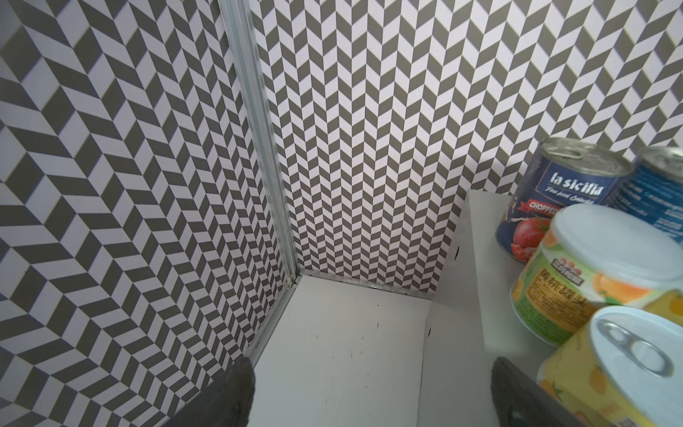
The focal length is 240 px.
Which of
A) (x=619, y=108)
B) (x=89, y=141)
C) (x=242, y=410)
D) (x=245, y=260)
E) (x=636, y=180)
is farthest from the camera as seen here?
(x=245, y=260)

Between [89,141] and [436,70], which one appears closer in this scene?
[89,141]

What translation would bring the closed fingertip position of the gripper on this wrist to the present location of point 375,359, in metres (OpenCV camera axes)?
(0.014, 0.211, 0.438)

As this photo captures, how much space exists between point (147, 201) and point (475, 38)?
0.52 m

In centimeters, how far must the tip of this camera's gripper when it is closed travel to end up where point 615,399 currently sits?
12.7

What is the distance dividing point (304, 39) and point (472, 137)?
336mm

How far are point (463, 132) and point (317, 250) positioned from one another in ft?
1.51

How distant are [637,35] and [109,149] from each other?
680 millimetres

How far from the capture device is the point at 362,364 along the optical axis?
0.52 m

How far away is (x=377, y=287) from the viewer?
2.275ft

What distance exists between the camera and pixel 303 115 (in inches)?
19.00

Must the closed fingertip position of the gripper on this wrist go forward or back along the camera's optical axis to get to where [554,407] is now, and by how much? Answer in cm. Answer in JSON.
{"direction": "back", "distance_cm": 2.7}

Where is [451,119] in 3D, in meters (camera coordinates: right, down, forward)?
(0.150, -0.195, 0.430)

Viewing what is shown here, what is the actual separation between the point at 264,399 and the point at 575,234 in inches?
21.78

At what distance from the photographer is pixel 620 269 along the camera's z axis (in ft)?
0.48

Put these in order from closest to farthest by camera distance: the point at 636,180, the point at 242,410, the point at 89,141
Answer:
1. the point at 242,410
2. the point at 636,180
3. the point at 89,141

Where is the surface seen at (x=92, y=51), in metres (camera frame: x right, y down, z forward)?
(-0.278, -0.172, 0.241)

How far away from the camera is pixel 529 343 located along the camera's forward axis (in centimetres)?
20.0

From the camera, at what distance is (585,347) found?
0.14 m

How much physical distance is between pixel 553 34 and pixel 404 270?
20.20 inches

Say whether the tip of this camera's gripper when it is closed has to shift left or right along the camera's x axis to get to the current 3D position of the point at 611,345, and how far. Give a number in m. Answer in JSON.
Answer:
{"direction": "right", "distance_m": 0.139}

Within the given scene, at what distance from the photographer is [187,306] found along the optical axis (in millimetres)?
397

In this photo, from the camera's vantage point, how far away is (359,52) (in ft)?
1.32

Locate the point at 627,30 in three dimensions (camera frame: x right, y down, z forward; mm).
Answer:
(351, -265, 325)

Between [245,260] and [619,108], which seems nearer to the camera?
[619,108]

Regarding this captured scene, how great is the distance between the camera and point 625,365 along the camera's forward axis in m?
0.13

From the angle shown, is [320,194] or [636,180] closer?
[636,180]
